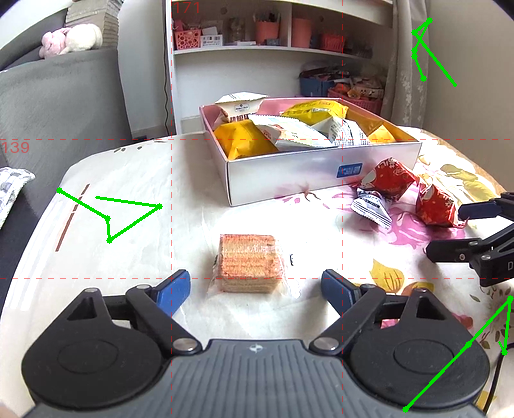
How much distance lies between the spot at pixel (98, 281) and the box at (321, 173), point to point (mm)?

214 mm

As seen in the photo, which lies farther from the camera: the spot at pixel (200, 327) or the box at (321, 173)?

the box at (321, 173)

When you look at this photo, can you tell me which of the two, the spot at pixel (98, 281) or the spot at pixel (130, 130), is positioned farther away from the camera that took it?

the spot at pixel (130, 130)

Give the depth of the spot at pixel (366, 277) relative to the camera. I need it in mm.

155 mm

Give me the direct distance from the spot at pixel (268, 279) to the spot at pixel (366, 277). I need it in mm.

74 mm

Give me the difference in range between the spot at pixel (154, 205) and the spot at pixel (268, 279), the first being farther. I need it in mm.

73 mm

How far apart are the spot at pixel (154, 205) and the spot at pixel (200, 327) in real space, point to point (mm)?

129 mm

